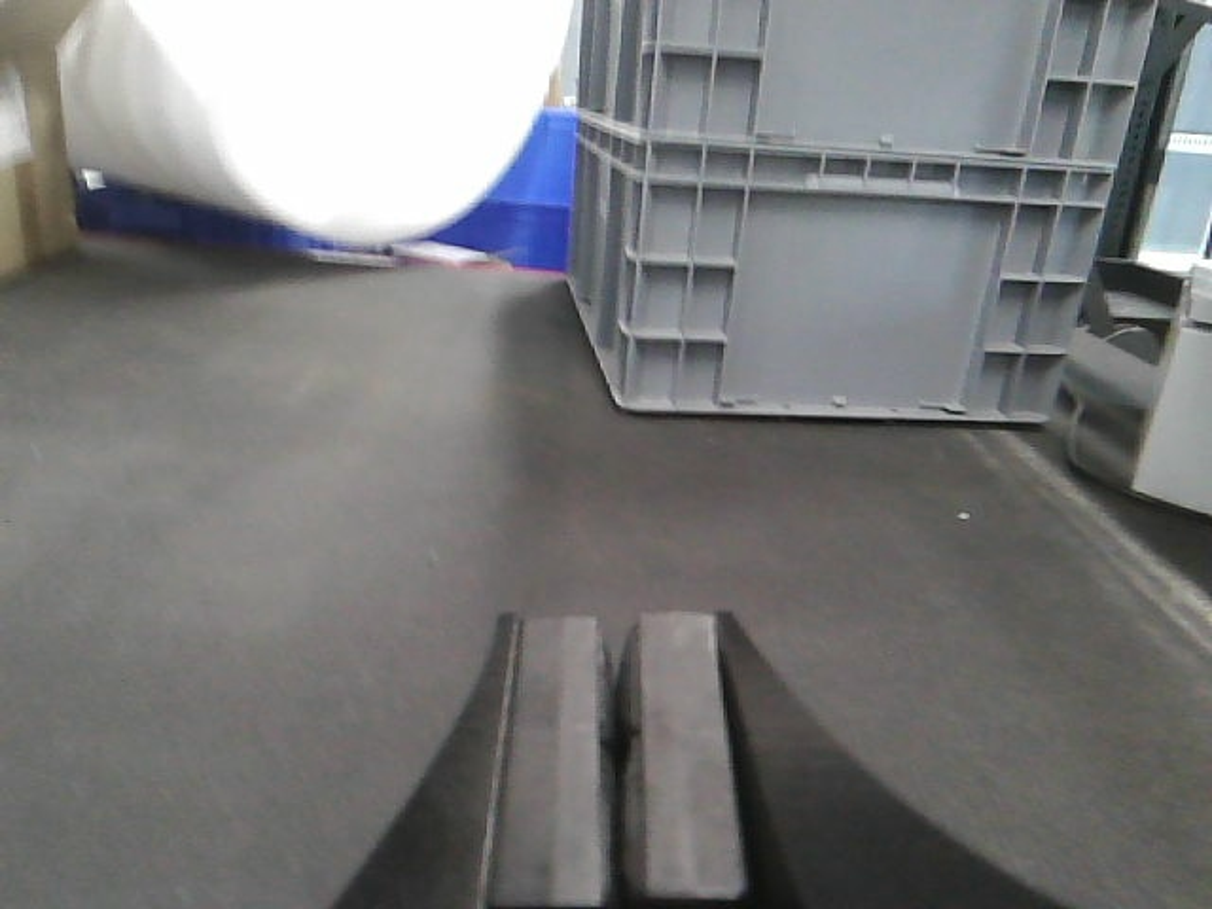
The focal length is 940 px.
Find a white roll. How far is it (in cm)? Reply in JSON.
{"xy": [351, 122], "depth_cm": 117.3}
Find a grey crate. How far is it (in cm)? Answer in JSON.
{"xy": [957, 76], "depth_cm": 73.7}
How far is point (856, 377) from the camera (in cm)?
81.9
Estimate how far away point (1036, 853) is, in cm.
37.1
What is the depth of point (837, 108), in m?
0.738
